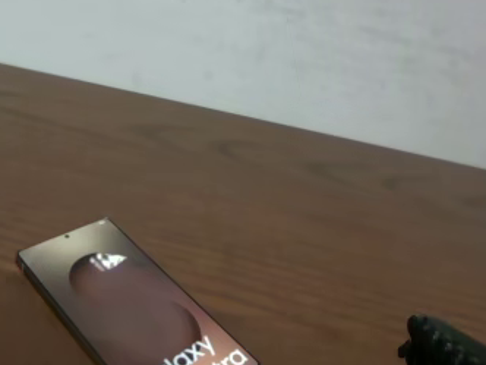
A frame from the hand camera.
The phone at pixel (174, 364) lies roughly 19.6 cm from the fingertips.
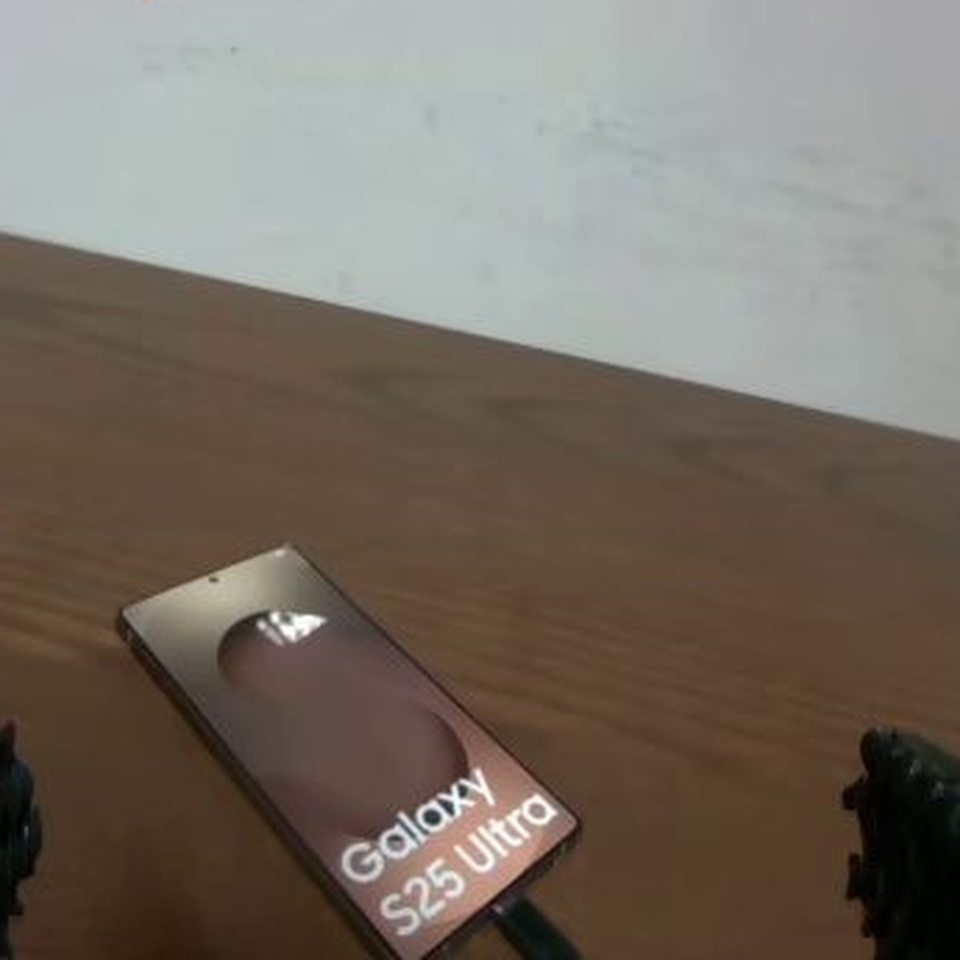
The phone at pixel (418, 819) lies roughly 19.7 cm from the fingertips.
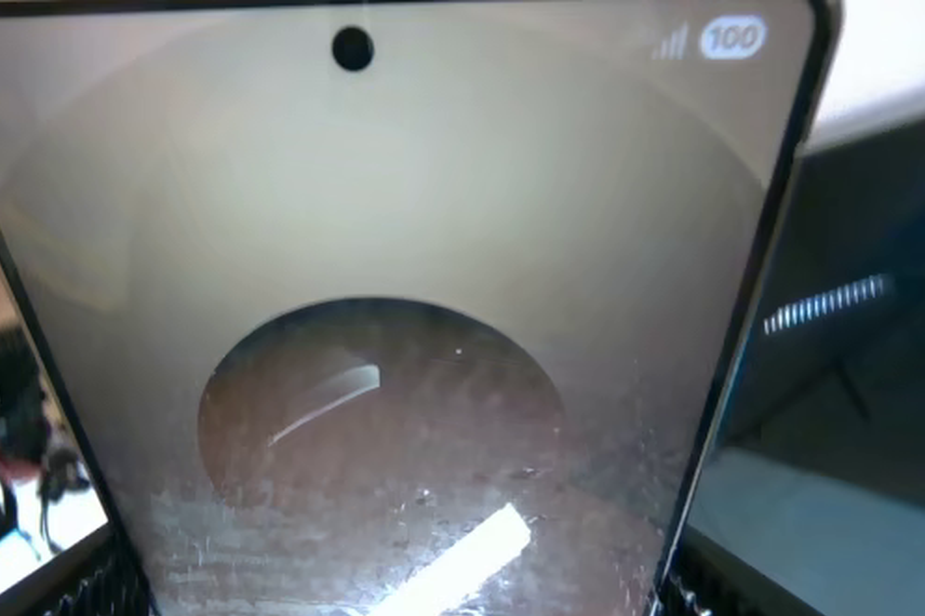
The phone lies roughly 5.6 cm from the fingertips.
